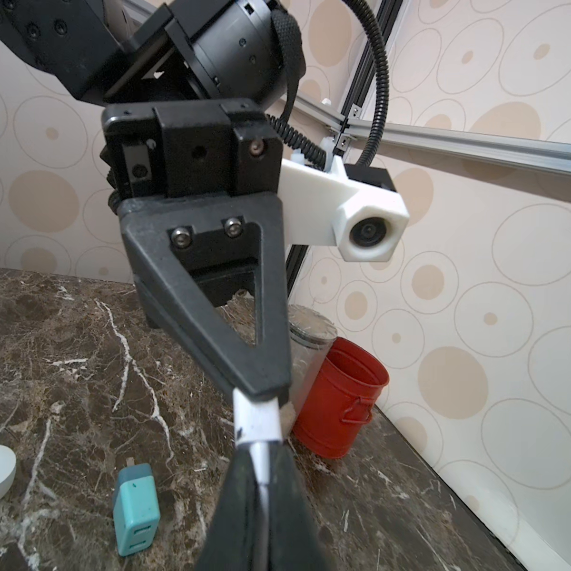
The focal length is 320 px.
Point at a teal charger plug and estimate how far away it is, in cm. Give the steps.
Location: (136, 512)
Endpoints: (113, 508), (158, 503)
Size in pixels = √((158 − 113)² + (508 − 503)²) = 45 px
Real size ≈ 3.7 cm
Depth = focal length × real size ÷ size in pixels = 320 × 3.7 ÷ 45 = 26.3 cm
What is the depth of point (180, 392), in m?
0.42
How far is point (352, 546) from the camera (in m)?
0.32
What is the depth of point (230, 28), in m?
0.17
